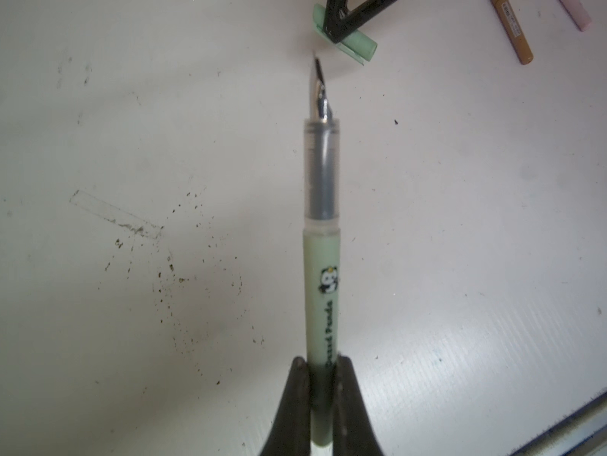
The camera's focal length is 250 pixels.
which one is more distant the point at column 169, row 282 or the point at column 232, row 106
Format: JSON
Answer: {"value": "point at column 232, row 106"}
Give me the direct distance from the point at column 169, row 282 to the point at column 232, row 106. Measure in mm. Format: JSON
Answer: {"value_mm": 164}
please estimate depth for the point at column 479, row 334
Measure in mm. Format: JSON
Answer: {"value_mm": 202}
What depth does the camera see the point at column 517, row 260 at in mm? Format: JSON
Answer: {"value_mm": 216}
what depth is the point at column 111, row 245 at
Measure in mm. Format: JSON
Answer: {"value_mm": 228}
